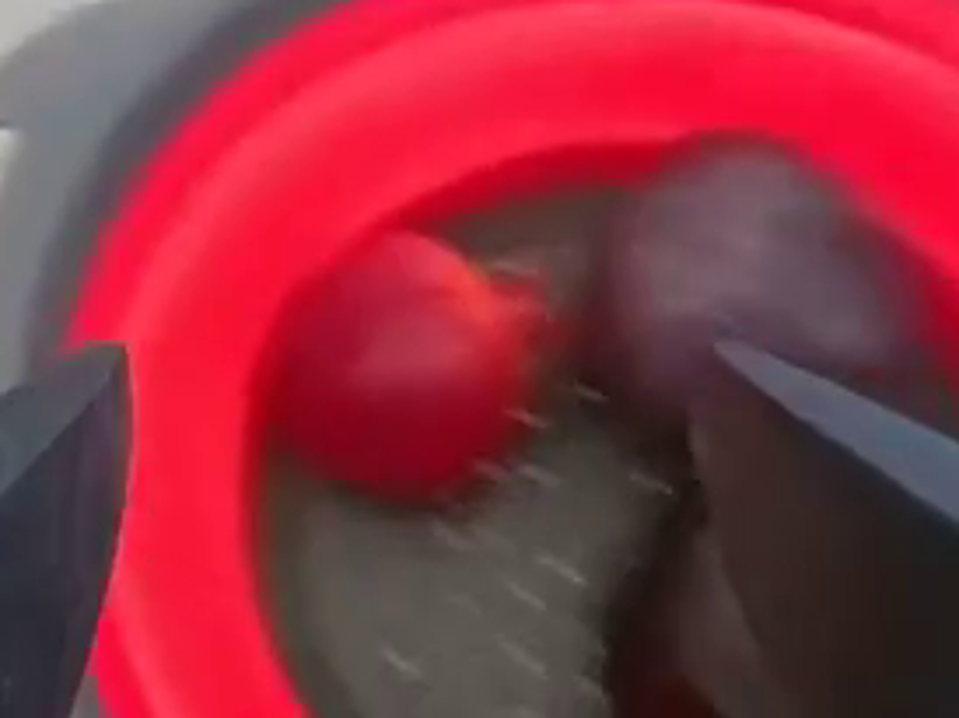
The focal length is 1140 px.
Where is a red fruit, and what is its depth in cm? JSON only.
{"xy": [404, 359], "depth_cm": 19.1}
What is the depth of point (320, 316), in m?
0.20
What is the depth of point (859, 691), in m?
0.08
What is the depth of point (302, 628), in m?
0.20
